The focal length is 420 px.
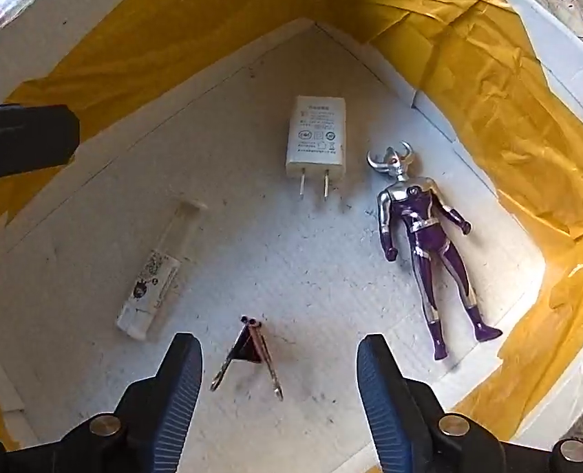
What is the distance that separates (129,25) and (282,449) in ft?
0.729

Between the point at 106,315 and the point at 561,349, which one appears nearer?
the point at 561,349

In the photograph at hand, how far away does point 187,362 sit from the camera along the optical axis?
0.105 meters

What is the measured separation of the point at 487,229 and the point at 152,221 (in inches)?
7.39

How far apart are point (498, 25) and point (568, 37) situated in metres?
0.033

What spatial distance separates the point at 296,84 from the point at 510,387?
20.2 cm

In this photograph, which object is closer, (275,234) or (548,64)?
(548,64)

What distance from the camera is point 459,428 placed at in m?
0.076

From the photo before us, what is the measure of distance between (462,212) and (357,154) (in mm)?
67

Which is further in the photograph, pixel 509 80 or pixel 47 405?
pixel 47 405

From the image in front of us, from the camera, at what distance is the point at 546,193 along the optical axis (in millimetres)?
183

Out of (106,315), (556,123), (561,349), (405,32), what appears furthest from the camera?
(106,315)

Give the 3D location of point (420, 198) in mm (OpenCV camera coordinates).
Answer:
(66, -19, 210)

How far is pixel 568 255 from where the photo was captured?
0.184 m

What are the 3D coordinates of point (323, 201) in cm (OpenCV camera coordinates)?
(1.7, -1.9, 22.8)

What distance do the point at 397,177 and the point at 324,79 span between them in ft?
0.257

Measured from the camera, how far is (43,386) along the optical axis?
8.04 inches

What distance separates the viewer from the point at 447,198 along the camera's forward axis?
226mm

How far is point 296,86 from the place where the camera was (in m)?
0.247

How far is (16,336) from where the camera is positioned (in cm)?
21.1

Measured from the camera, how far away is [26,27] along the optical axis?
0.134 metres

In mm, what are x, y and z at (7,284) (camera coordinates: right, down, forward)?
(-176, 30, 219)

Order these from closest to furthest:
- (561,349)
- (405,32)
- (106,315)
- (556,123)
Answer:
(561,349) → (556,123) → (405,32) → (106,315)
